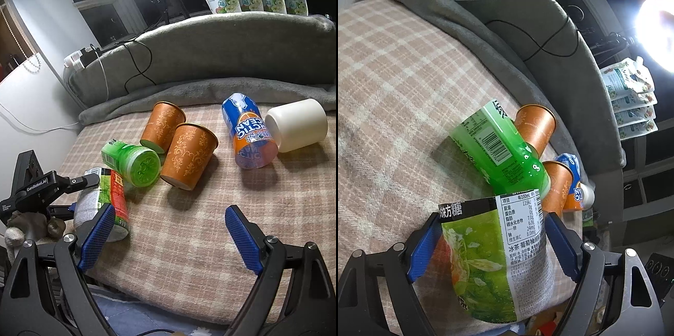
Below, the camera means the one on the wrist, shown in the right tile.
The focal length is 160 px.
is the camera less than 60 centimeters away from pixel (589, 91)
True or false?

true

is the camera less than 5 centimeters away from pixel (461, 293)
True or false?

false

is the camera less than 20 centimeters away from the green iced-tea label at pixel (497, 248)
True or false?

true

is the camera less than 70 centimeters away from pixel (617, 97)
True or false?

true

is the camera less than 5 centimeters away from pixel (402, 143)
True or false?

false

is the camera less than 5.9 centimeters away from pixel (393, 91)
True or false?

false

